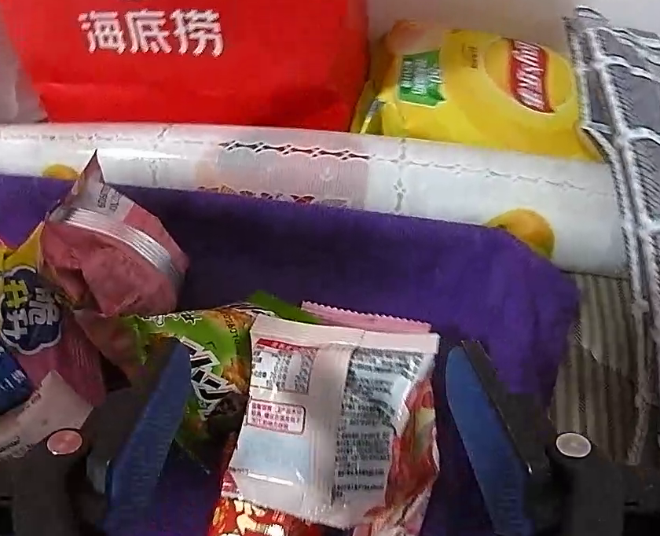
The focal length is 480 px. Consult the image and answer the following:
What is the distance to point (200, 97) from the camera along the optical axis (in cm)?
25.7

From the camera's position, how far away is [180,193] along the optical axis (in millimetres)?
232

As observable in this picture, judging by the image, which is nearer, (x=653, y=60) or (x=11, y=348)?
(x=11, y=348)

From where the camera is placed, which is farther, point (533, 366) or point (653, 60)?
point (653, 60)

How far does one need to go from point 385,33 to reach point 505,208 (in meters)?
0.182

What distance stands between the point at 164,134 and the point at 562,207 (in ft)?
0.667

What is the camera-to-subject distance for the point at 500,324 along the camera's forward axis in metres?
0.193

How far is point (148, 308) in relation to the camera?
0.591ft

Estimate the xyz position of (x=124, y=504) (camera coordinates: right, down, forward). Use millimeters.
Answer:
(-35, 42, 71)

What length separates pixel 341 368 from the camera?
158mm

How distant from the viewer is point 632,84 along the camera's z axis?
0.607 feet

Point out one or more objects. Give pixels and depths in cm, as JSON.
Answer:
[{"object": "white packet", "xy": [333, 420], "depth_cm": 15.2}]

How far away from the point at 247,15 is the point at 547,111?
183 millimetres

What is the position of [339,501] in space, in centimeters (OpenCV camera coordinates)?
(0.3, 7.8, 14.8)

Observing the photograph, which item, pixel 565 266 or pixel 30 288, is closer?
pixel 30 288

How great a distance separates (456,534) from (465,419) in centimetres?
8.8

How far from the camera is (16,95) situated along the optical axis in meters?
0.299

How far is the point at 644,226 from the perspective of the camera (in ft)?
0.545
